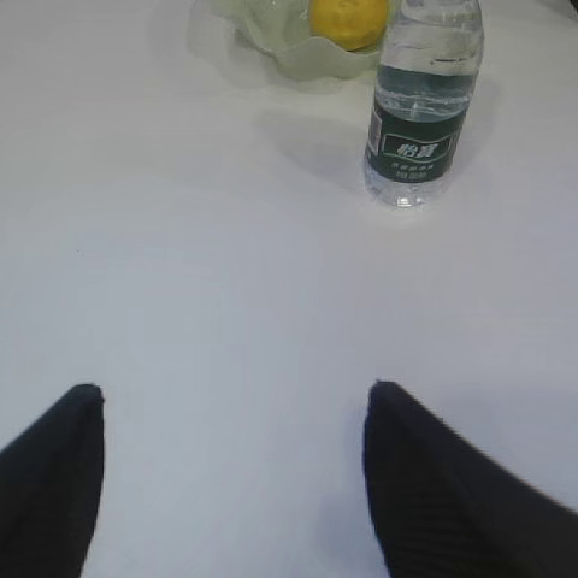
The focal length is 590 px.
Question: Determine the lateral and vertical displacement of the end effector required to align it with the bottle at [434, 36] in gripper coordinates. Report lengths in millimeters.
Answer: Right: 110 millimetres / up: 75 millimetres

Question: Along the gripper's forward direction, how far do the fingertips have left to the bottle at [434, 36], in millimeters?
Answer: 245 millimetres

